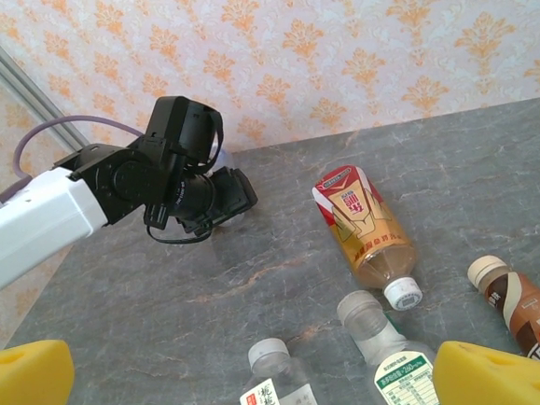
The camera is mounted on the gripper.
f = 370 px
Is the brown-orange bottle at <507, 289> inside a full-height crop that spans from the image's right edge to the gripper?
yes
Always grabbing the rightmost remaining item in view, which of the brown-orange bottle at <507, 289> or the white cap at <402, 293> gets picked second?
the white cap
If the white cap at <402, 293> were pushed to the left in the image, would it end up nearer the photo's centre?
yes
